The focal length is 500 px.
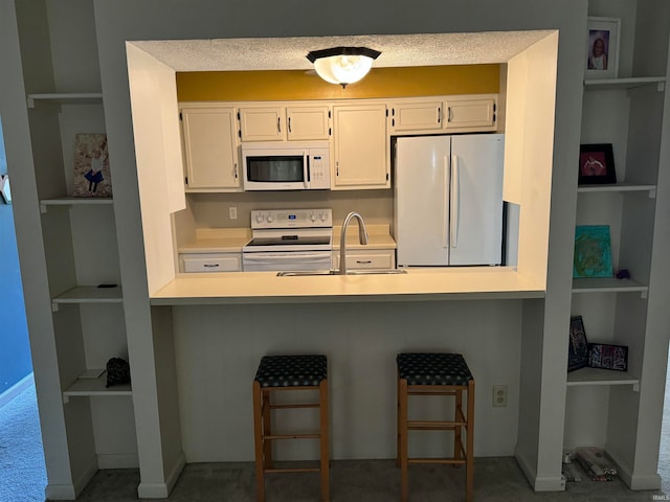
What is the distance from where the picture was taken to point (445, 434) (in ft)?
8.32

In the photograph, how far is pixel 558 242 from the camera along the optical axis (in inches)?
83.3

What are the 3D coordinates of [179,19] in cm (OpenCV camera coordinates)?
(-61, -91, 195)

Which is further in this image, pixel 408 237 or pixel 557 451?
pixel 408 237

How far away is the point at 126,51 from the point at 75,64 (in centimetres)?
44

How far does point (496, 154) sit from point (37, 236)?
3.13 meters

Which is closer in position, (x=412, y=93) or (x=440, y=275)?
(x=440, y=275)

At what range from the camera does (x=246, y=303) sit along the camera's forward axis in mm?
2258

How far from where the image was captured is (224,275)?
254cm

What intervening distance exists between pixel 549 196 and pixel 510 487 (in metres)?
1.36

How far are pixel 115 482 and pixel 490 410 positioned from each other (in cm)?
189

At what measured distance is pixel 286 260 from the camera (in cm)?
405

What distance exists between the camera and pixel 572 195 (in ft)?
6.81

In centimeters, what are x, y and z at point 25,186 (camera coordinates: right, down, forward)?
(-130, -27, 209)

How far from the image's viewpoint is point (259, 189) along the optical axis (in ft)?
13.5

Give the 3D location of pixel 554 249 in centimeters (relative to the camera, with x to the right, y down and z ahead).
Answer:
(94, -1, 212)

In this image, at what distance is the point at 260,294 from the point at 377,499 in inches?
42.4

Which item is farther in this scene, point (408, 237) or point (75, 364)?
point (408, 237)

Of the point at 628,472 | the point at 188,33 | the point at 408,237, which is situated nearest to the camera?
the point at 188,33

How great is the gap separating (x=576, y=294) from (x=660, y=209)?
54 centimetres

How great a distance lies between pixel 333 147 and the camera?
13.6 ft

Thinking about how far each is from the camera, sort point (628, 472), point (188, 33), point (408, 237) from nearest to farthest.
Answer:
1. point (188, 33)
2. point (628, 472)
3. point (408, 237)

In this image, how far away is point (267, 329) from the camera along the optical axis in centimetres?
246
